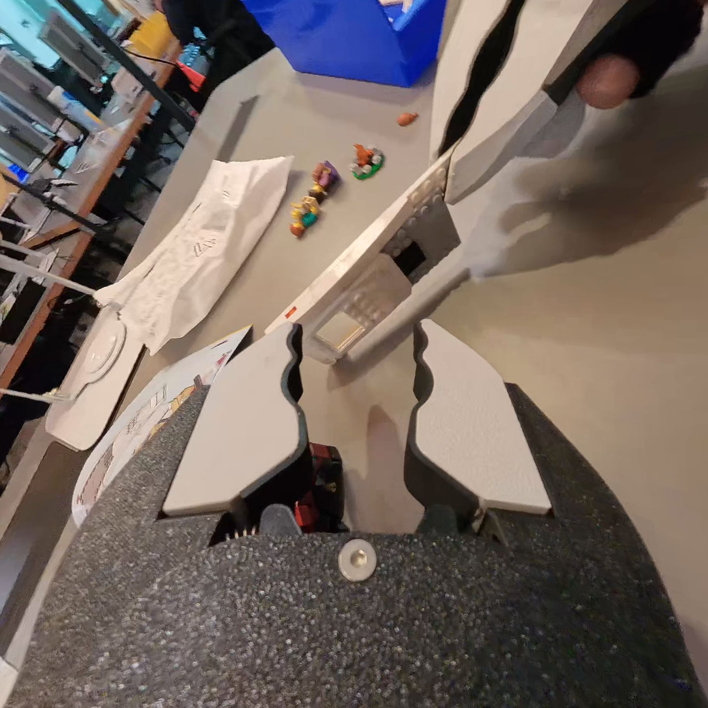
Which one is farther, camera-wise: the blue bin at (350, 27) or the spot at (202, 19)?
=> The spot at (202, 19).
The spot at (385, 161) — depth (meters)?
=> 0.282 m.
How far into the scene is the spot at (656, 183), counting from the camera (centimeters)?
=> 16.2 cm.
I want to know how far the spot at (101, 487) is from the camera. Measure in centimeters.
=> 22.8 cm.
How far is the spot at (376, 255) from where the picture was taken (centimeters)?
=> 16.1 cm.
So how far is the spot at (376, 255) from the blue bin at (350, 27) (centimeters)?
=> 28.1 cm.
